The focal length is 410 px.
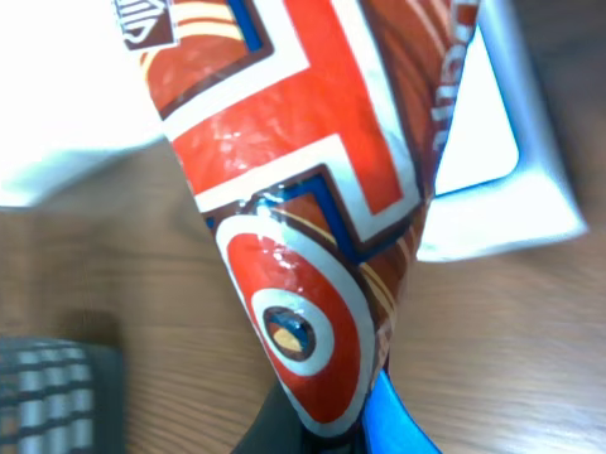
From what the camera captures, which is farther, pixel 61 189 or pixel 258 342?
pixel 61 189

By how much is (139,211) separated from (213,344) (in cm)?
19.5

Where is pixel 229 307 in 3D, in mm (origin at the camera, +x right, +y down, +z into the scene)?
(-66, 72, 374)

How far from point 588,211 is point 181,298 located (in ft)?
1.18

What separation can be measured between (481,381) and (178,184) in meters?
0.34

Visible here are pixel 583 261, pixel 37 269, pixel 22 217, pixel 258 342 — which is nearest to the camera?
pixel 583 261

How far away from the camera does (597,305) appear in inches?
7.64

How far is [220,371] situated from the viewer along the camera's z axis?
1.239ft

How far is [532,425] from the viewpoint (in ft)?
0.69

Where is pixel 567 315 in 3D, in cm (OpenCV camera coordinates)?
(13.5, 4.6, 20.2)

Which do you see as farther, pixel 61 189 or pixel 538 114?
pixel 61 189

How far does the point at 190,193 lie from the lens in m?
0.42

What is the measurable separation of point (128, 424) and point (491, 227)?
18.11 inches

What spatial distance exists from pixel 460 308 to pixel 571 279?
61 millimetres

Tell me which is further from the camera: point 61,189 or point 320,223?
point 61,189

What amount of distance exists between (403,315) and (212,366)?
206 mm

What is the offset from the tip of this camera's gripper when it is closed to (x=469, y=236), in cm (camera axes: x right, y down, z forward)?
(9.3, -2.9, 14.0)

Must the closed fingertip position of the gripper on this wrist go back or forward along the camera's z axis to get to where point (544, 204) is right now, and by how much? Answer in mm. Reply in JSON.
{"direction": "forward", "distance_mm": 113}

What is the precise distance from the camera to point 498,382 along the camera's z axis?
8.77 inches

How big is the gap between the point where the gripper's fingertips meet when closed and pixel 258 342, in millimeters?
263

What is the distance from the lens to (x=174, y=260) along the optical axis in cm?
43.3

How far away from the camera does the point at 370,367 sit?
6.2 centimetres

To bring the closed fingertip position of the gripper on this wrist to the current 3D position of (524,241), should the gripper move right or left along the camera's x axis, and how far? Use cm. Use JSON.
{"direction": "right", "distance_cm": 11.6}

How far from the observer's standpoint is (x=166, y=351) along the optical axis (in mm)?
436

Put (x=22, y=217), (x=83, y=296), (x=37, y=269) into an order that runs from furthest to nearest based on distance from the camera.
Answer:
(x=22, y=217)
(x=37, y=269)
(x=83, y=296)

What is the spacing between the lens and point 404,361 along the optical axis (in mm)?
260

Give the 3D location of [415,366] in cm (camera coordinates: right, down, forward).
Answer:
(7.1, 8.8, 25.4)
